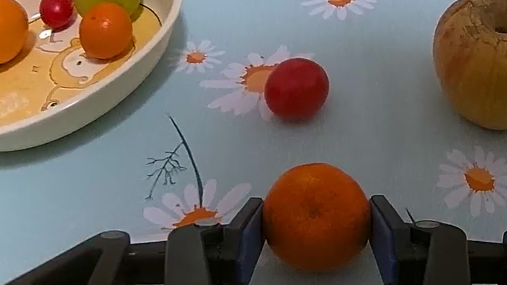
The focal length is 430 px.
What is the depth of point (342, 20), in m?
0.289
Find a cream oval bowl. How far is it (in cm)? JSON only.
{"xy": [54, 125], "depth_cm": 18.2}
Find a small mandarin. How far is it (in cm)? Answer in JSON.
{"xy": [316, 211], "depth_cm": 13.1}
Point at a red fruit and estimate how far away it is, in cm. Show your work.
Pixel: (297, 88)
Opposite edges: (274, 115), (318, 64)
Span in pixels = sqrt((318 - 274)^2 + (115 - 64)^2) = 67 px
Actual span ≈ 3.3 cm
Distance from the camera = focal length * actual span / span in pixels = 430 * 3.3 / 67 = 21.2 cm
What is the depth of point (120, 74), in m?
0.195
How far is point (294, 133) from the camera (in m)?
0.213
